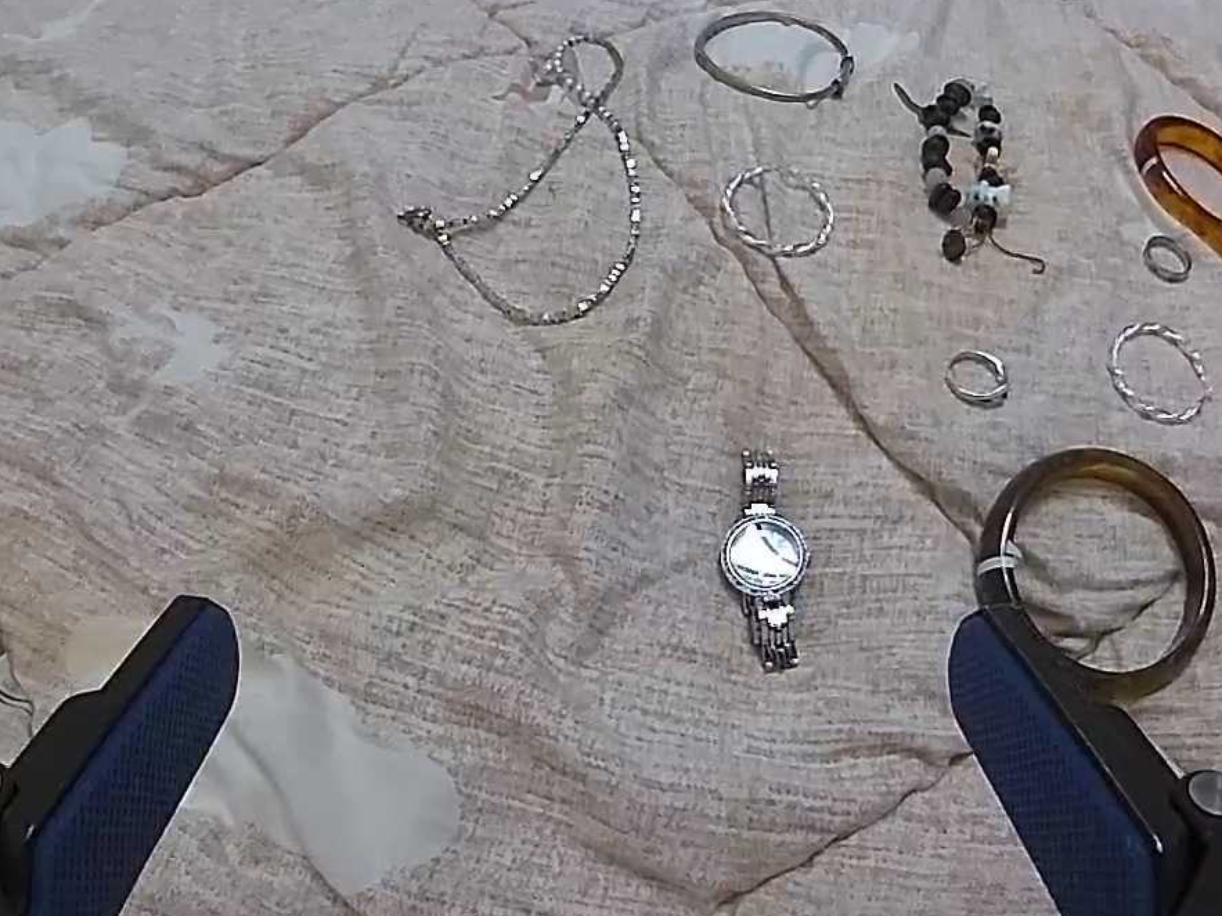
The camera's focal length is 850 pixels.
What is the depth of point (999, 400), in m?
0.23
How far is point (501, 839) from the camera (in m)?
0.17
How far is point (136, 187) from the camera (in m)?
0.29
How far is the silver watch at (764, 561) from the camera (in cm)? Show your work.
Actual size ≈ 2.2 cm
Opposite edges: (721, 561), (807, 561)
Apparent size = 807 - 721 = 86 px
Depth = focal length * actual size / apparent size = 850 * 2.2 / 86 = 21.7 cm
